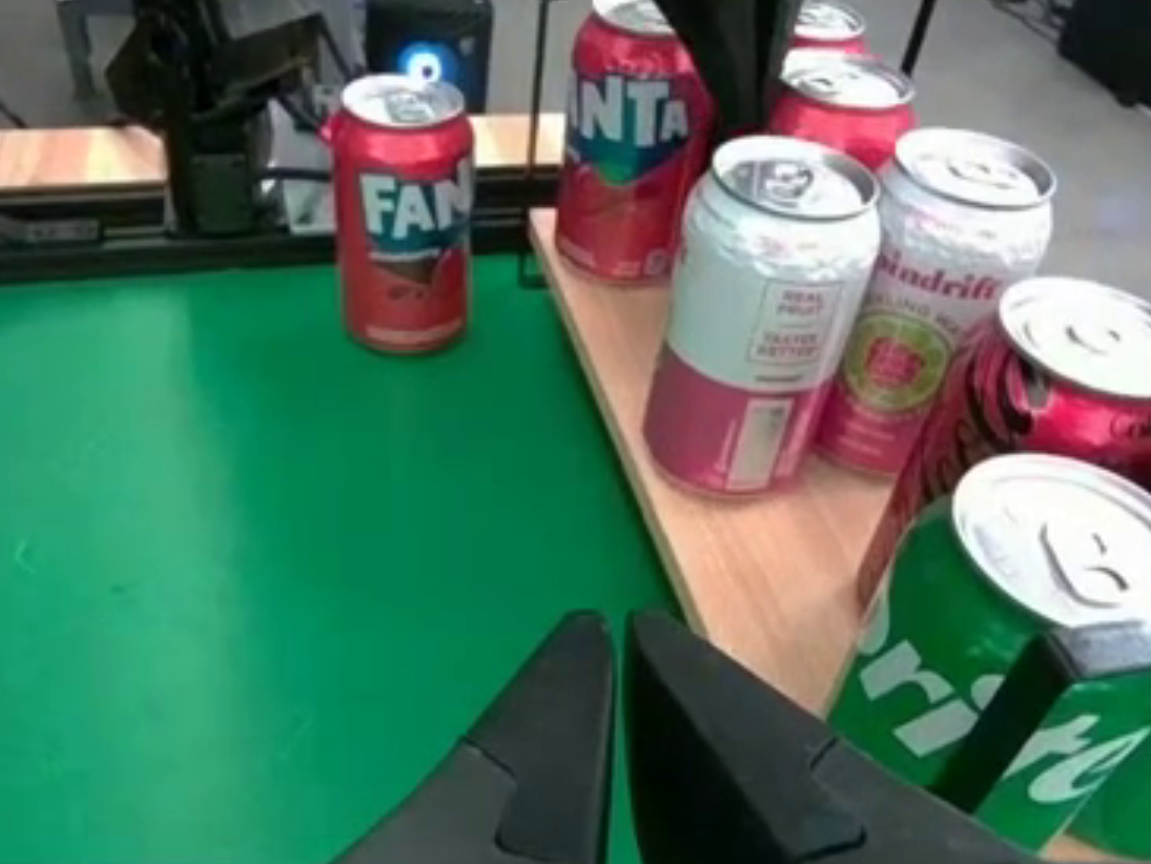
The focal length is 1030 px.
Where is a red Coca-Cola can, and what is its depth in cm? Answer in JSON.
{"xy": [1080, 370], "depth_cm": 26.3}
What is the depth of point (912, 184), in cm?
33.9
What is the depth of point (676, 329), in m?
0.36
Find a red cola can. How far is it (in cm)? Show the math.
Position in the image: (398, 134)
Edges: (398, 77), (398, 351)
Apparent size = 351 - 77 = 274 px
True size ≈ 12.6 cm
Distance from the camera = focal length * true size / apparent size = 1030 * 12.6 / 274 = 47.4 cm
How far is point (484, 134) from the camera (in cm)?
69.2
